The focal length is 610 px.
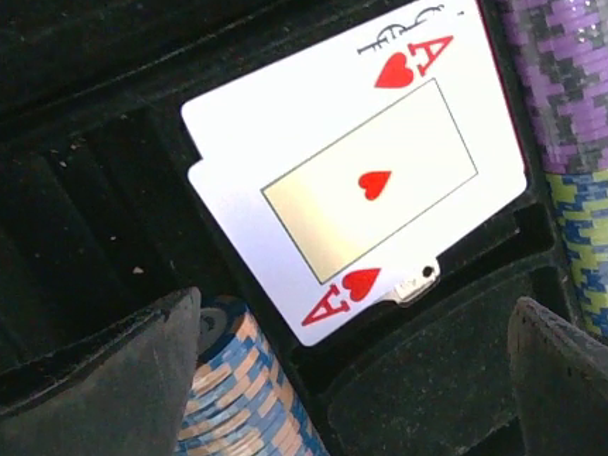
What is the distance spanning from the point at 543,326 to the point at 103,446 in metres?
0.08

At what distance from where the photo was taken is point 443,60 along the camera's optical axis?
172 mm

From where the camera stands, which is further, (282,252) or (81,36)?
(282,252)

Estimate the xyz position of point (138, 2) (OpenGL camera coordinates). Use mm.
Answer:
(-34, 47, -132)

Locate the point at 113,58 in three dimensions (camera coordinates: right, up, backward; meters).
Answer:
(-0.040, 0.036, -0.136)

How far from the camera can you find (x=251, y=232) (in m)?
0.17

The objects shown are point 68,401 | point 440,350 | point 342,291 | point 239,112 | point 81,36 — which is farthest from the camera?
point 440,350

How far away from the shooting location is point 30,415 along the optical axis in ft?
0.27

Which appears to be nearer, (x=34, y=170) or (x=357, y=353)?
(x=34, y=170)

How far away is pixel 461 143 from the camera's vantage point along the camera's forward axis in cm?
18.0

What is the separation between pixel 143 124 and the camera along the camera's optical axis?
15.7 centimetres

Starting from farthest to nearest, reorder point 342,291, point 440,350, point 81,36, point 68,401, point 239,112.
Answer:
point 440,350
point 342,291
point 239,112
point 81,36
point 68,401

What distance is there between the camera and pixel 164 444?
12.7cm

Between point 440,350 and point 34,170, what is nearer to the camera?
point 34,170

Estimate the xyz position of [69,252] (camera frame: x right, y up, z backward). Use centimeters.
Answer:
(-6.1, -0.6, -16.8)

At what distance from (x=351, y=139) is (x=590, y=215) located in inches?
3.33

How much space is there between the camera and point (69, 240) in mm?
168

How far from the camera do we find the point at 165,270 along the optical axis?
181 mm

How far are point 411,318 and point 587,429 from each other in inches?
4.57

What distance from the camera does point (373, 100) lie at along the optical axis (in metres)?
0.17

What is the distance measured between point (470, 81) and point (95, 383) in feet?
0.43

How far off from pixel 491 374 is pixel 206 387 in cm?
12.4

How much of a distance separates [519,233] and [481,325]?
37mm
